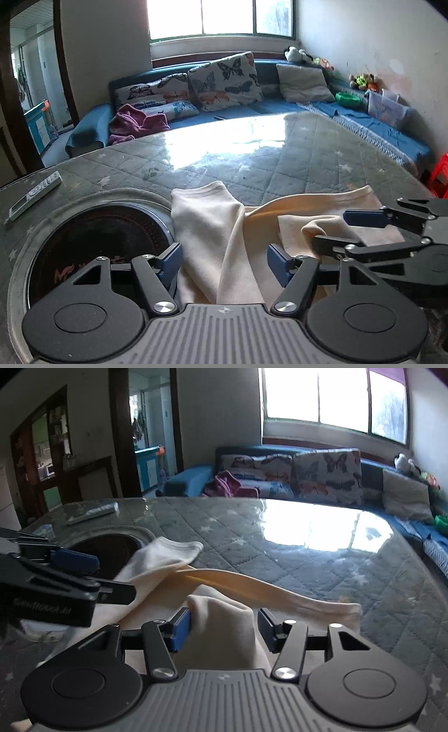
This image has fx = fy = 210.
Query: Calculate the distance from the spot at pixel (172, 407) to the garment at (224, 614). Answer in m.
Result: 2.10 meters
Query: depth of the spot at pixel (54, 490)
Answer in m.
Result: 2.12 meters
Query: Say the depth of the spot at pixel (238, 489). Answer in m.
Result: 1.34 meters
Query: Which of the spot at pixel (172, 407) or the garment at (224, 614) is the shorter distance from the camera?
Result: the garment at (224, 614)
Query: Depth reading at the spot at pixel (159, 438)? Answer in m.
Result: 3.25 meters
